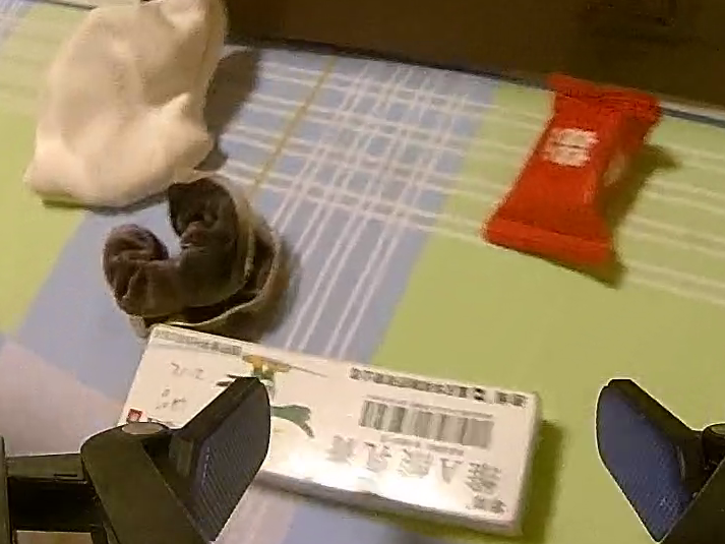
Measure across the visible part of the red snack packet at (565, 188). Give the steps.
Real size ≈ 6.4 cm
Endpoints: (544, 258), (598, 86)
Size in the image = √((598 - 544)² + (258 - 86)²) = 180 px
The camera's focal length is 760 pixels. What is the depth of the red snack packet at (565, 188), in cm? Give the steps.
Depth = focal length · real size / size in the image = 760 · 6.4 / 180 = 27.0 cm
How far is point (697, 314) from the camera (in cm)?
23.8
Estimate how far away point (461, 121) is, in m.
0.297
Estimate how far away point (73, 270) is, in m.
0.288
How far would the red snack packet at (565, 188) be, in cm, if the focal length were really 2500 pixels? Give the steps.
Depth = focal length · real size / size in the image = 2500 · 6.4 / 180 = 88.9 cm
